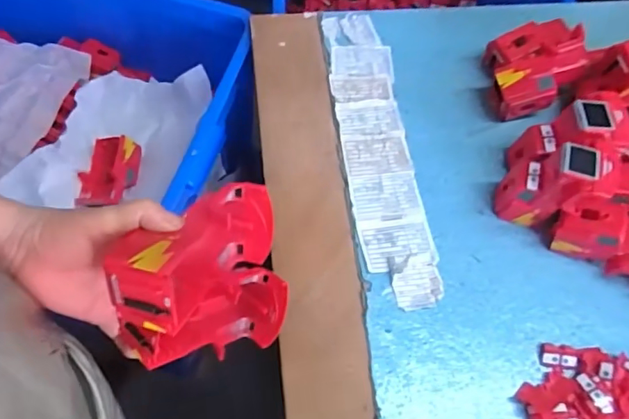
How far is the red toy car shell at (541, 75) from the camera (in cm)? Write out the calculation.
Opposite edges: (487, 75), (589, 51)
Physical size ≈ 14.1 cm
Size in pixels = √((589 − 487)² + (75 − 51)²) = 105 px
Focal length ≈ 510 px
Distance from the camera = focal length × physical size ÷ size in pixels = 510 × 14.1 ÷ 105 = 68.5 cm
